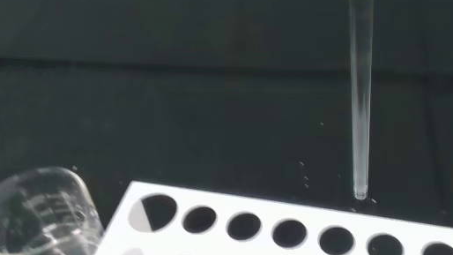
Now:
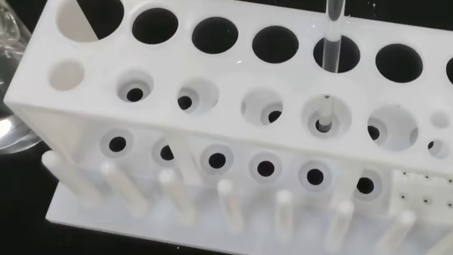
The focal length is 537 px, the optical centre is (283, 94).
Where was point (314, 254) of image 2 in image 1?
out of view
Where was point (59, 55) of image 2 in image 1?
[127, 242]
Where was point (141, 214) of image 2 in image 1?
out of view
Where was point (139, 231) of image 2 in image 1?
out of view
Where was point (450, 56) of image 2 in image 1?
[424, 244]
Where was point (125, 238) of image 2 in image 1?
out of view
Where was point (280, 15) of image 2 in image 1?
[294, 210]
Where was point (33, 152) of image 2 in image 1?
out of view
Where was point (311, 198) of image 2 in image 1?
out of view
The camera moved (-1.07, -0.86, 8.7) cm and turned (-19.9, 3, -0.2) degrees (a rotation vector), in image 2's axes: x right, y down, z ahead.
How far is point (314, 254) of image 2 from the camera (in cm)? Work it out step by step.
Match in image 1: out of view, so can't triangulate
Depth by eye ≈ 28.6 cm
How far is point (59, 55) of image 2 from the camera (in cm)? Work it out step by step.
Match in image 1: (127, 242)
Lens distortion: small
Without the rotation = (127, 242) rotated by (19.9, -3, 0.2) degrees = (101, 52)
Shift in x = 101 - 59 = 42 px
Pixels from centre = 101 - 283 = -182 px
Depth = (focal length * move right - pixels from centre * move ahead) / shift = (537 * (-1.07) - (-182) * 8.7) / 42 = (-574.59 - (-1583.4)) / 42 = 1008.81 / 42 = 24.0 cm
